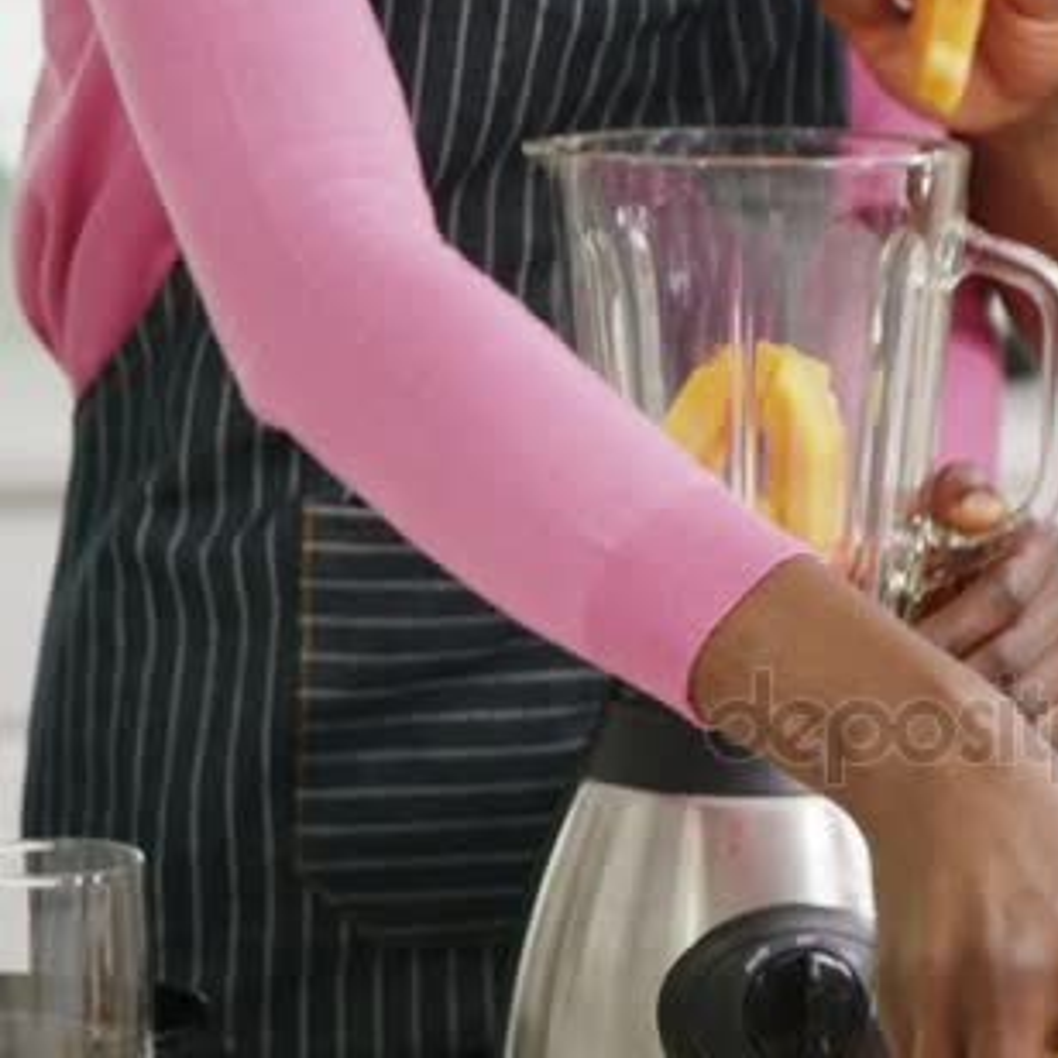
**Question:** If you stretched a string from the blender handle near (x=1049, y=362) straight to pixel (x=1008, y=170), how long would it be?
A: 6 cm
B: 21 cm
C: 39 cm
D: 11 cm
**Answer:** C

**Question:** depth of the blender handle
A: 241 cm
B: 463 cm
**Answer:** A

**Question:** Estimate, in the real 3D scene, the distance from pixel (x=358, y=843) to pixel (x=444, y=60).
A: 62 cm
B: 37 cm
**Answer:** B

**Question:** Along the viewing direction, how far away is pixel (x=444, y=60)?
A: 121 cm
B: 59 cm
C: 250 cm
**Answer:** C

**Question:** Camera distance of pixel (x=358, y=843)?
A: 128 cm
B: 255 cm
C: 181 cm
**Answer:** B

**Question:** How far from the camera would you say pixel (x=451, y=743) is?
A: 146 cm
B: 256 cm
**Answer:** B

